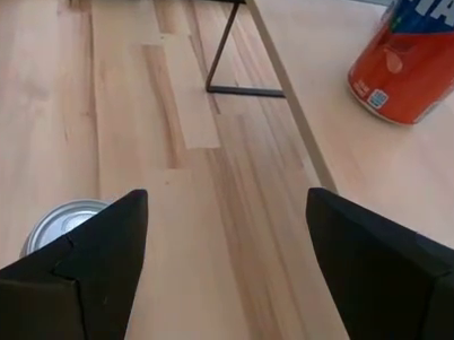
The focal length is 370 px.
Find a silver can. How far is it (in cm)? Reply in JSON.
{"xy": [76, 211], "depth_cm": 19.8}
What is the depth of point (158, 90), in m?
0.445
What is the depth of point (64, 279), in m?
0.058
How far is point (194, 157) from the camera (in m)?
0.394
